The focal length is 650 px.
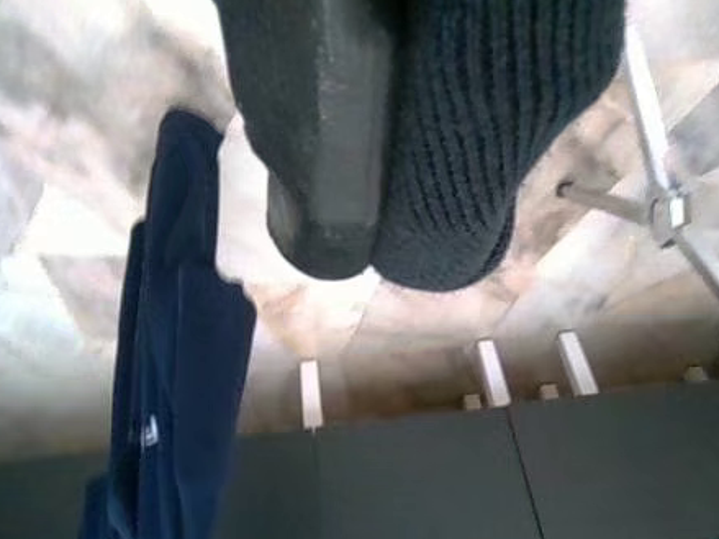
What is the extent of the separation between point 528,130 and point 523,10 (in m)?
0.015

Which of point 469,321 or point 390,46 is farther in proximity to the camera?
point 469,321

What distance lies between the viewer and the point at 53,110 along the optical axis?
894 millimetres

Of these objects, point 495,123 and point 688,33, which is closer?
point 495,123

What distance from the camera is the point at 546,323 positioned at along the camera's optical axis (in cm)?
143.5

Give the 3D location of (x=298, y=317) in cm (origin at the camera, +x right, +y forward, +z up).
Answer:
(-12.3, 131.6, -9.7)

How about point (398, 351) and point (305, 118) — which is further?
point (398, 351)

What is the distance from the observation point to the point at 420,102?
7.8 cm

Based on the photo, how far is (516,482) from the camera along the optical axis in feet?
3.660

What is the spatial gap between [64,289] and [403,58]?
1.222 m

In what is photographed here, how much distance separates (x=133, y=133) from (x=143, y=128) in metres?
0.018

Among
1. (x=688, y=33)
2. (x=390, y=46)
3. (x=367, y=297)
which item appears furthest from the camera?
(x=367, y=297)

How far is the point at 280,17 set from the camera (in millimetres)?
77

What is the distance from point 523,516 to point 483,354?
41.8cm

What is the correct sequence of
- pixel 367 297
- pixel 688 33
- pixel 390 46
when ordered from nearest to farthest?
pixel 390 46, pixel 688 33, pixel 367 297

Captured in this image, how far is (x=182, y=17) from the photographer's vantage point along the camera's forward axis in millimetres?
818

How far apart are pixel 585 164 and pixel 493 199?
107.3 centimetres

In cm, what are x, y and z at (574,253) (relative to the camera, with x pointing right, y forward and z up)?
(41.0, 125.6, 3.0)

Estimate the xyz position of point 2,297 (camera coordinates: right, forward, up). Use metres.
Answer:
(-0.641, 1.168, -0.051)

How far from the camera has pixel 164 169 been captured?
2.499 ft

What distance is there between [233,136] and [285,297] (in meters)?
0.392

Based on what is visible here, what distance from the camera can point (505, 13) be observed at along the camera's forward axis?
68 mm

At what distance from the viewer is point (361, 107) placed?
0.078 meters
